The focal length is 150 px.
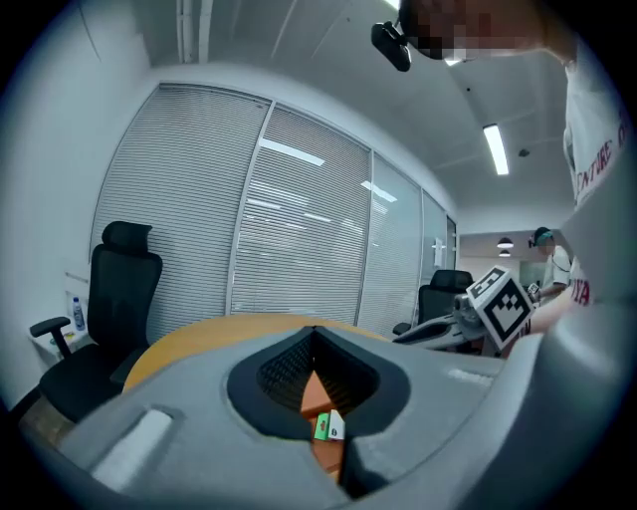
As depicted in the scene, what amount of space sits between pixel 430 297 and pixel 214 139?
2042mm

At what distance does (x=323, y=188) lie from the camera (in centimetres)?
116.9

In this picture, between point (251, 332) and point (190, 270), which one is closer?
point (251, 332)

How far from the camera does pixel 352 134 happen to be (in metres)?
1.278

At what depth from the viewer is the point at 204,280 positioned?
0.803 meters

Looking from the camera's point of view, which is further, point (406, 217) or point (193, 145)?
point (406, 217)

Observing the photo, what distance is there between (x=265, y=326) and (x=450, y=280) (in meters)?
1.355

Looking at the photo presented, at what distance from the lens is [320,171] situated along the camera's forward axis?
1155 millimetres

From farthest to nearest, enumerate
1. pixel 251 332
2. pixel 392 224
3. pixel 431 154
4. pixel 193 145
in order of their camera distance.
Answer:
pixel 431 154
pixel 392 224
pixel 193 145
pixel 251 332

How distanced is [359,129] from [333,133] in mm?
428

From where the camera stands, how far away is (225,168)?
0.838 m

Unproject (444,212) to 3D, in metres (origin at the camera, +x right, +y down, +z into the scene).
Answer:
(2.499, -0.797, 2.386)

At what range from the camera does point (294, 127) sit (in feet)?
3.409

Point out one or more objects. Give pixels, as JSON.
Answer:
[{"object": "person", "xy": [547, 264]}, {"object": "package", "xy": [323, 426]}]

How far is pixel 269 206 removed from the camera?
38.45 inches

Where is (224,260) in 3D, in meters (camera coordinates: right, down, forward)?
(-0.588, 0.047, 0.861)

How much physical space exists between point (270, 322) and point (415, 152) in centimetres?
298.7

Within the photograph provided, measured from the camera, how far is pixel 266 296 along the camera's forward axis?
97.2cm
